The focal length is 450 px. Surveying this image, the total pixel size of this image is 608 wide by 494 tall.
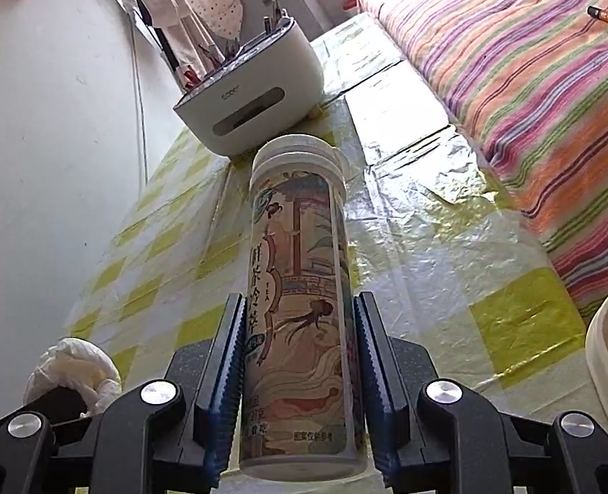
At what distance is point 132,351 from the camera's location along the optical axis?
0.399 metres

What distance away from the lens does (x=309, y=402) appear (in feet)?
0.307

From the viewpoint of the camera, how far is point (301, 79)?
1.792 feet

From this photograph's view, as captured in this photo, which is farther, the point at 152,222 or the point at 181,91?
the point at 181,91

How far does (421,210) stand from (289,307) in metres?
0.219

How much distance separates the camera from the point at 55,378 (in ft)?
0.526

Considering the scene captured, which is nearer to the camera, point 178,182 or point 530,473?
point 530,473

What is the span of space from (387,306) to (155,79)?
5.083ft

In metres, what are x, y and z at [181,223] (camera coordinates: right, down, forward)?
(-0.165, -0.031, 0.587)

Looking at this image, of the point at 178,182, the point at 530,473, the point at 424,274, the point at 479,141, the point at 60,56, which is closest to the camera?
the point at 530,473

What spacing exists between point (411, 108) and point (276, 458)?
41.4 cm

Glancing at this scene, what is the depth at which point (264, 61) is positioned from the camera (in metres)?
0.525

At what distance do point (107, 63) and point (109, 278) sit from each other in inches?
40.16

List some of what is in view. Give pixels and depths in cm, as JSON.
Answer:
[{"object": "tall printed bottle", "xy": [300, 299], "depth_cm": 10.9}, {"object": "tissue", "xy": [75, 368], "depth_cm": 16.4}]

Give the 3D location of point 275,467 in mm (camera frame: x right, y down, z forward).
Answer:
(-6, 48, 88)

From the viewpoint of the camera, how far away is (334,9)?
7.877ft

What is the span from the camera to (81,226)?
954mm

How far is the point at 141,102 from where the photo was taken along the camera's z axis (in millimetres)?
1359
